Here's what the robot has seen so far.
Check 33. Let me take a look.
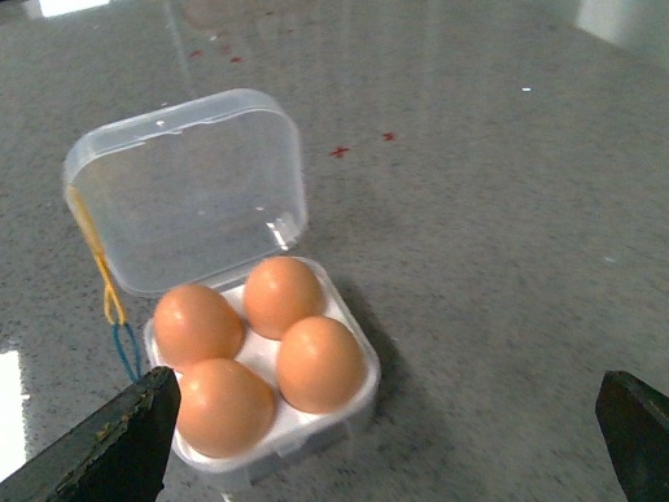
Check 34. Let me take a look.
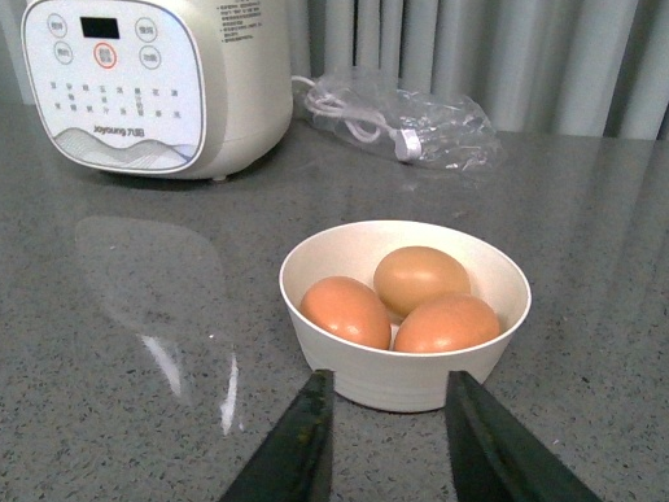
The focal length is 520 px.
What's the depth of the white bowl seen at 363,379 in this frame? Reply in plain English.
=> Maybe 0.221 metres.
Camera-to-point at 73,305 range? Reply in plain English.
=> I'd say 0.306 metres.
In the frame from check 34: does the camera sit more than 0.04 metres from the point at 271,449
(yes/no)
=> yes
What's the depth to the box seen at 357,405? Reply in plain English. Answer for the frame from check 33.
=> 0.230 metres from the camera.
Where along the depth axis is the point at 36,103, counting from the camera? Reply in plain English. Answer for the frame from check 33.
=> Somewhere near 0.527 metres.
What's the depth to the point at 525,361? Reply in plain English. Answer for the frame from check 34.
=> The point at 525,361 sits about 0.268 metres away.
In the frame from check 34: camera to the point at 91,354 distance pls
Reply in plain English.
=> About 0.268 metres from the camera.
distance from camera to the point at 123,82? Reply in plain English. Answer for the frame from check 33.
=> Maybe 0.547 metres.
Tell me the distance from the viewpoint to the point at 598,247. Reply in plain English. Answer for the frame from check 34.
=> Roughly 0.384 metres.
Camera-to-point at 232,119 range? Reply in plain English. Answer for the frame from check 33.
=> About 0.217 metres.
